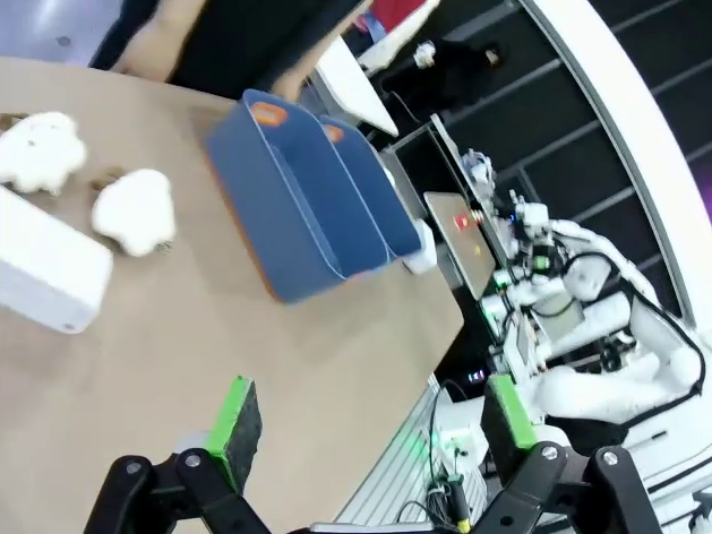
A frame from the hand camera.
Q1. Give me the range from the camera to the spot at pixel column 285, row 240. Give it in cm. Digits only.
A1. 47.1

Q2. Give me the range from the camera to the worktop at column 277, row 370. Give it in cm. Digits only.
A2. 45.0

Q3. Give me the range from the camera to the spot at pixel column 386, row 280. Give it in cm. Digits only.
A3. 82.1

Q4. Give me the range from the camera to the spot at pixel column 466, row 238. Give it in cm. Digits only.
A4. 230.3

Q5. Give me the range from the camera to the spot at pixel column 80, row 248. Give it in cm. Digits only.
A5. 23.3

Q6. Give me the range from the camera to the spot at pixel column 351, row 403. Give it in cm. Digits only.
A6. 53.6

